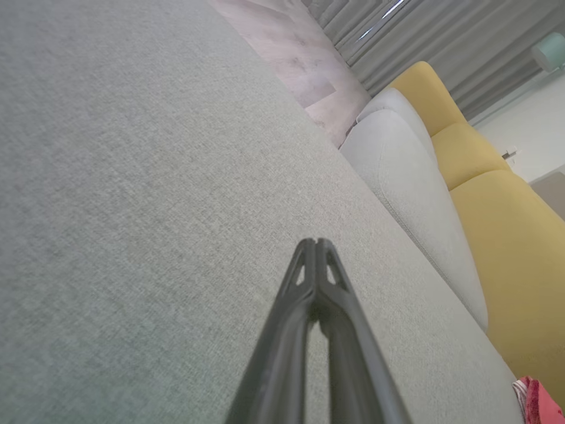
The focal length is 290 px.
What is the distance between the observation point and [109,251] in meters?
0.13

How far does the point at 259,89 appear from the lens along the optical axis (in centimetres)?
32.3

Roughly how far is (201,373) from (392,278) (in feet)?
0.73

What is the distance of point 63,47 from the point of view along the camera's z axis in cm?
17.6

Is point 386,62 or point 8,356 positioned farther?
point 386,62

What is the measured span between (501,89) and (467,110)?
38.6 cm

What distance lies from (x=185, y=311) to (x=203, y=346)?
1.9 cm

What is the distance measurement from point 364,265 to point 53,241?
0.742 ft

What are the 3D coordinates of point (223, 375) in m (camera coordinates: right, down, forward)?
(-0.028, 0.079, 0.138)

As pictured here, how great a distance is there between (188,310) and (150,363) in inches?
1.08

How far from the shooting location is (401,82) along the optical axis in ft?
8.14

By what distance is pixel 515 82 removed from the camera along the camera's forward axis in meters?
2.80

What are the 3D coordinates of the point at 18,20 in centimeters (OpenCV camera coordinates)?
(-14.4, -10.5, 16.6)

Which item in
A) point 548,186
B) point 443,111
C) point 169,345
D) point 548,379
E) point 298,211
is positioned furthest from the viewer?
point 443,111

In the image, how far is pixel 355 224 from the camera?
0.977 feet

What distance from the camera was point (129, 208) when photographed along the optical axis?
0.492 feet

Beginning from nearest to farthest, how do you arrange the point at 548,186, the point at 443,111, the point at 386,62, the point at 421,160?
the point at 421,160 < the point at 548,186 < the point at 443,111 < the point at 386,62

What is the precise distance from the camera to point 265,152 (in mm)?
254

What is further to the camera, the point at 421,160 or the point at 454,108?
the point at 454,108

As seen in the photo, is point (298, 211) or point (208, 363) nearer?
point (208, 363)

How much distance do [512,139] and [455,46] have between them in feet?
4.61

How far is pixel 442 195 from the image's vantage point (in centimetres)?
100.9

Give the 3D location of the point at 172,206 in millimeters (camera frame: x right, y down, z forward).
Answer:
(-60, -3, 165)
